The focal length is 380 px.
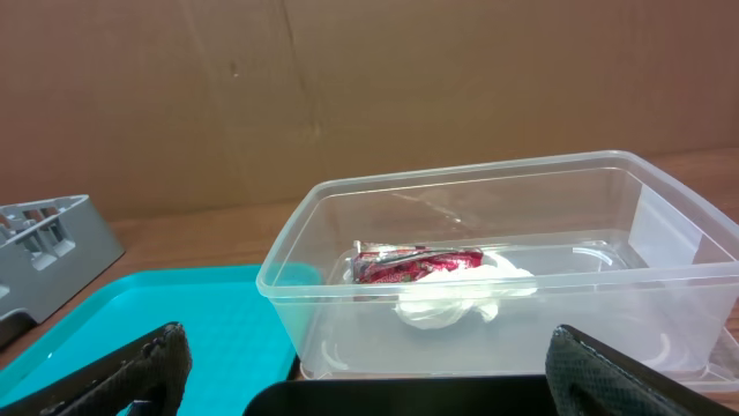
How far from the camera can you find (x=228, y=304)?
42.3 centimetres

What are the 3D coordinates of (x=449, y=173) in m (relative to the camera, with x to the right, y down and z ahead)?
(0.086, -0.034, 0.388)

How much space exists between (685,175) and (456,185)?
35.4 centimetres

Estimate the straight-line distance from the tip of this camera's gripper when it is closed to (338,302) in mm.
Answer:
160

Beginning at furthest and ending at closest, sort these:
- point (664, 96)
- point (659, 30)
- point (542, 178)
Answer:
1. point (664, 96)
2. point (659, 30)
3. point (542, 178)

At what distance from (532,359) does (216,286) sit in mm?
359

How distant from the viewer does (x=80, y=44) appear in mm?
577

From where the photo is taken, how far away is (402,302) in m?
0.24

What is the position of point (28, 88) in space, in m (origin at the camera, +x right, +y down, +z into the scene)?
(-0.567, -0.198, 0.623)

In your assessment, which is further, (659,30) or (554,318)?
(659,30)

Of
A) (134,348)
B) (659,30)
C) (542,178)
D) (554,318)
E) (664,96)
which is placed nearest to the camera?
(134,348)

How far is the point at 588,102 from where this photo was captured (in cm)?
54.3

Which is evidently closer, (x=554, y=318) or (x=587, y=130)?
(x=554, y=318)

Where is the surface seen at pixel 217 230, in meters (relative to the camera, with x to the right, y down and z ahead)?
(-0.244, 0.039, 0.614)

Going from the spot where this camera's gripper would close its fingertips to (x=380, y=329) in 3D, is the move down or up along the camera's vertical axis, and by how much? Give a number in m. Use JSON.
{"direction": "down", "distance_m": 0.054}

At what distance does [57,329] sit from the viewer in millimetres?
416

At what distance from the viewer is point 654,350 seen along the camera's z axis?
250 millimetres

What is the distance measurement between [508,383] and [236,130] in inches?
21.35

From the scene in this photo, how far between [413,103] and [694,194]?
37.4cm

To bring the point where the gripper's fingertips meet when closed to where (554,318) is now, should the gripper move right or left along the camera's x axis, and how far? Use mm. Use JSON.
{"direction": "right", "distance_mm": 122}

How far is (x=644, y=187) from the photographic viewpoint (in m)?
0.32

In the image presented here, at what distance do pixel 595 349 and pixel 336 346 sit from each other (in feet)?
0.77

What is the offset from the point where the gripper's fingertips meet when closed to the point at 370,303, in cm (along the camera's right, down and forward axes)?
(0.3, 2.9, 15.5)

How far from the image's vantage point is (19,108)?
641 millimetres

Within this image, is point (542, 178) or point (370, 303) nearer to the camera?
point (370, 303)

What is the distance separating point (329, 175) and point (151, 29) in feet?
1.13

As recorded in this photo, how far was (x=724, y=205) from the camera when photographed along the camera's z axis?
427mm
